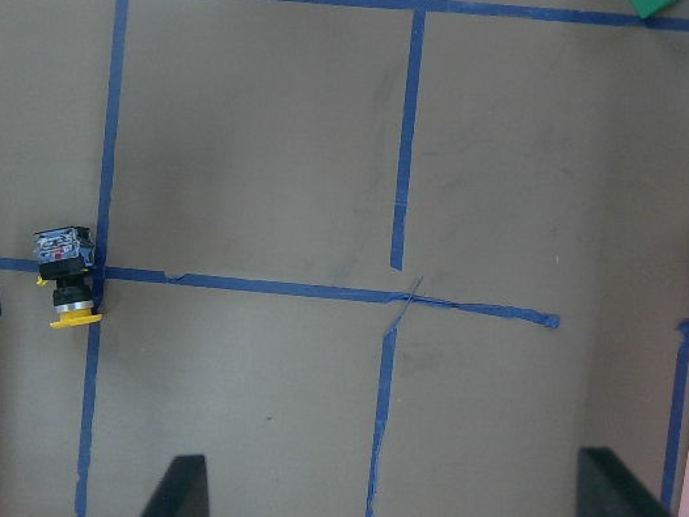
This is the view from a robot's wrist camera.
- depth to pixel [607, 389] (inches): 20
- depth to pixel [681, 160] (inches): 19
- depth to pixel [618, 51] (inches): 19
